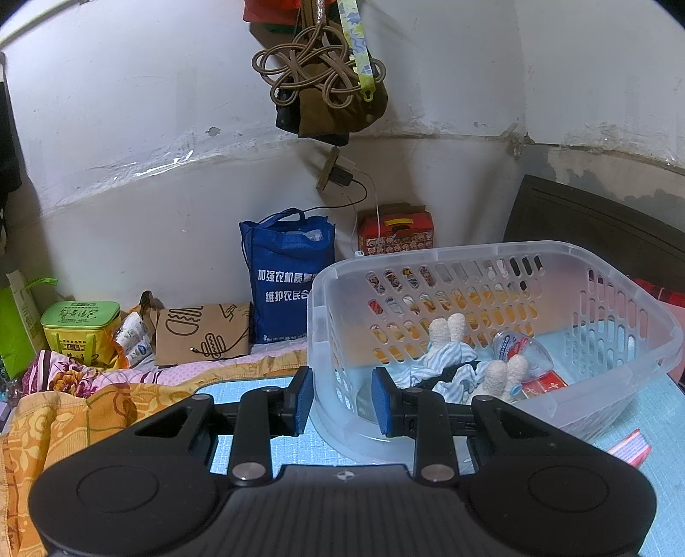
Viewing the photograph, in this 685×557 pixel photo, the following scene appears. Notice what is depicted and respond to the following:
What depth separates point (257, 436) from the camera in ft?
0.24

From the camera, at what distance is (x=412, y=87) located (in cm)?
86.5

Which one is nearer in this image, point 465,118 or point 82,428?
point 82,428

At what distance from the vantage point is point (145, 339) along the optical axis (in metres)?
0.87

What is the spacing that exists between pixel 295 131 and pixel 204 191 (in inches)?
13.16

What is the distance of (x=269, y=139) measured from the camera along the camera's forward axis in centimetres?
81.7

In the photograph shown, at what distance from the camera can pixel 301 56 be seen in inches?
22.05

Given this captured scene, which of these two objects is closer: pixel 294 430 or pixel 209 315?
pixel 294 430

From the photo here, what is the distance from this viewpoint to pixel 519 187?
116.8 cm

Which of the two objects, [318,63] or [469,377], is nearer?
[469,377]

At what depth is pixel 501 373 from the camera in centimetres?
22.9

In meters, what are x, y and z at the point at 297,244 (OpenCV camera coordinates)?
(-0.120, -0.161, 0.844)

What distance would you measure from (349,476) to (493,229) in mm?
1383

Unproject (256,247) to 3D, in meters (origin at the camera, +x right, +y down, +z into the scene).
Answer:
(-0.237, -0.156, 0.846)

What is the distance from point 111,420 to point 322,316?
653 mm

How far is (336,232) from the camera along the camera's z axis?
1.02 m

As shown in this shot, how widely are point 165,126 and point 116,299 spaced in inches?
22.39

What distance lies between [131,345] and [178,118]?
69.4 centimetres

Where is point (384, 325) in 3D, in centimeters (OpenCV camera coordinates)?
(3.9, 1.9, 29.3)

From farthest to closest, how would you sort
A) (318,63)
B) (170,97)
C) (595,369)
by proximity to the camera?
(170,97), (318,63), (595,369)

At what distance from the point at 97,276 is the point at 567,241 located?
161.8cm

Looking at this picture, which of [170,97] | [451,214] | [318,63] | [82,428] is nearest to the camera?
[82,428]

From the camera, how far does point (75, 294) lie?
2.599ft
